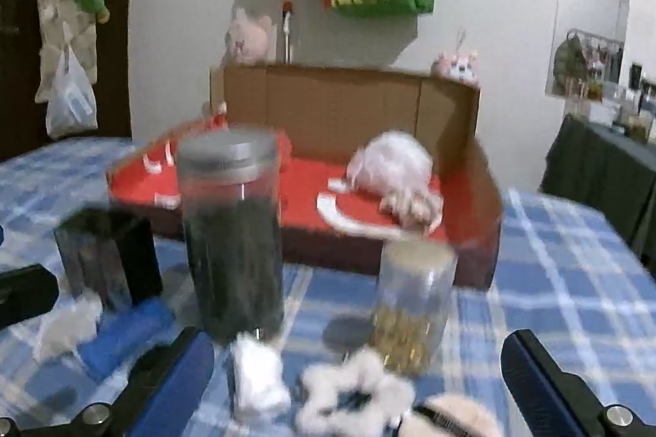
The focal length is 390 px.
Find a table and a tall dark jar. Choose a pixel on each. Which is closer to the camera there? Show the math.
Table: pixel (547, 265), depth ≈ 33.9 cm
Tall dark jar: pixel (231, 235), depth ≈ 19.4 cm
Depths: 19.4 < 33.9
Closer to the camera: tall dark jar
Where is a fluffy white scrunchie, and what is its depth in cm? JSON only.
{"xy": [352, 401], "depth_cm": 19.6}
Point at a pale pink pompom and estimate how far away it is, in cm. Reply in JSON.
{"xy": [391, 166], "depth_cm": 42.1}
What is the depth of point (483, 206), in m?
0.34
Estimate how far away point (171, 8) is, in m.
1.32
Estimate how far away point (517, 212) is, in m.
0.45
